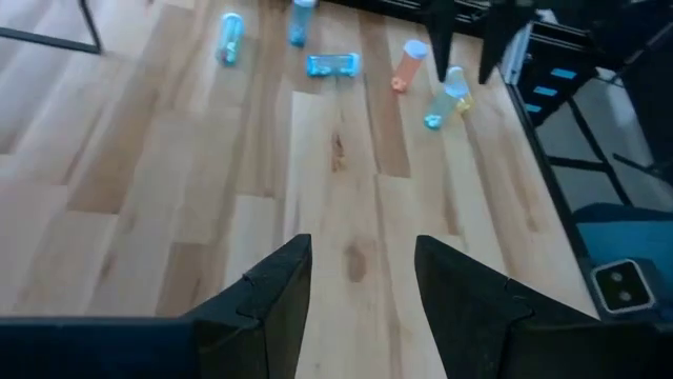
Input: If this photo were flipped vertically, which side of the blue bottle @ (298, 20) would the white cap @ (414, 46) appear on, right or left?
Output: right
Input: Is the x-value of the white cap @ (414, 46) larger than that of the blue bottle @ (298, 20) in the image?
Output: yes
